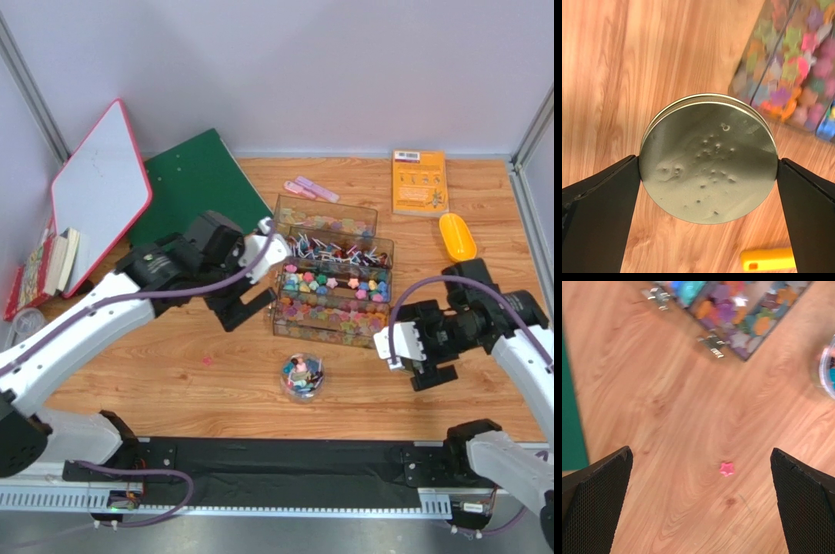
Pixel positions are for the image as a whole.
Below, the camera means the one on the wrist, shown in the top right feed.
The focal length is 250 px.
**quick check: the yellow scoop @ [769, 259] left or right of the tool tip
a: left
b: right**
b

